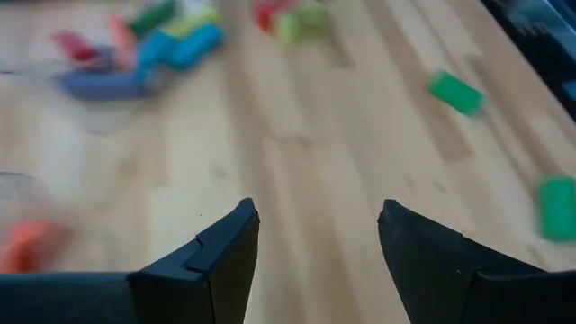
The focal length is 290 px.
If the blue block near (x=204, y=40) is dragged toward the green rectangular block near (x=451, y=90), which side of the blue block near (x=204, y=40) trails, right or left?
left
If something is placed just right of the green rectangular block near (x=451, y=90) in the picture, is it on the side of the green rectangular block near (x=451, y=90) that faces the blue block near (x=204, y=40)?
no
